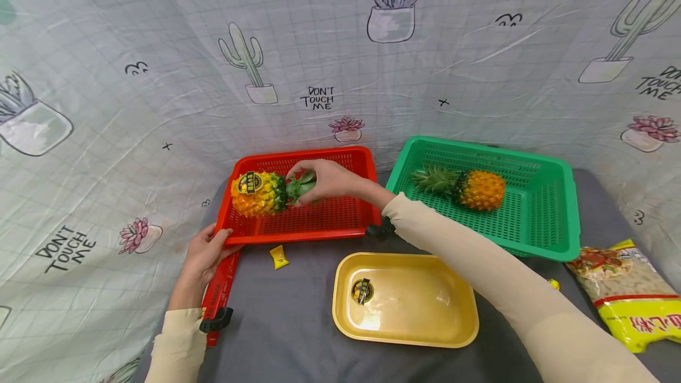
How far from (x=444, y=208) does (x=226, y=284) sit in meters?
0.540

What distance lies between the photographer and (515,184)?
2.073ft

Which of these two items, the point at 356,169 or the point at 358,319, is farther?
the point at 356,169

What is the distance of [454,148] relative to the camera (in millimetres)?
632

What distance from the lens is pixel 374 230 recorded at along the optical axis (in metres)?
0.413

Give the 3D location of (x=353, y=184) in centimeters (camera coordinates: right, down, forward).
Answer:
(1.7, -1.6, 40.4)

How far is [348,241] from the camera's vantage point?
1.895ft

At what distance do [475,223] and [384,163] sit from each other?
286 mm

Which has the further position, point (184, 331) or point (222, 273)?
point (222, 273)

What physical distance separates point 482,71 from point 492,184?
0.808 ft

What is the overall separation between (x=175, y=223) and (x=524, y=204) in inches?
32.12

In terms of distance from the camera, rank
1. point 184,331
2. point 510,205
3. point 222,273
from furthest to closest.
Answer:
point 510,205
point 222,273
point 184,331

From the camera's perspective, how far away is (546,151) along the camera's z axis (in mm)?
611

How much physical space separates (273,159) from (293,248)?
26.5cm

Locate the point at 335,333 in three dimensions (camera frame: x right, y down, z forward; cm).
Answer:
(-1.4, 29.2, 47.2)

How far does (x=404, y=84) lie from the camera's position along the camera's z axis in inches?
19.90

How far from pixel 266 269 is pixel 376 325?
27.0cm

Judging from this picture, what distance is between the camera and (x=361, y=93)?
524mm

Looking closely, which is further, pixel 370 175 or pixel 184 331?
pixel 370 175

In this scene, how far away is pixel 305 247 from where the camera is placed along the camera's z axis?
0.581 metres

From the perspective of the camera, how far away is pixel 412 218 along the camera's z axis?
35.2cm

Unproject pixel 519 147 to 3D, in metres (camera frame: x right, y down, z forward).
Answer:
(0.435, -0.125, 0.615)

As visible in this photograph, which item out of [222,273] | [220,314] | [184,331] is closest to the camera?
[184,331]
